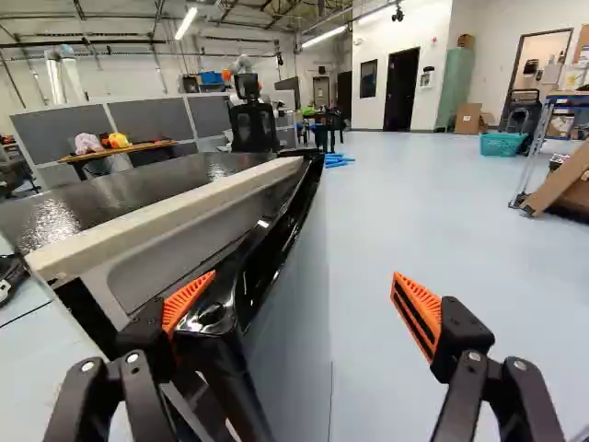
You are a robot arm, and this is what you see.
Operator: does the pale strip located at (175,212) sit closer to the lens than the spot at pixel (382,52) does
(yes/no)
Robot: yes
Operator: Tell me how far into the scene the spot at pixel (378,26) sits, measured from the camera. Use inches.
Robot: Roughly 227.3 in from the viewpoint.
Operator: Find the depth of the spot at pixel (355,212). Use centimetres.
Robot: Roughly 204.4 cm from the viewpoint.
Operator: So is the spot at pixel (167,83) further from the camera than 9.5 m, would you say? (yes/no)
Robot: no
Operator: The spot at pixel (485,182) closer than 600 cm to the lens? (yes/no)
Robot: yes
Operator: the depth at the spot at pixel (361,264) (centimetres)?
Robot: 136.6 cm.
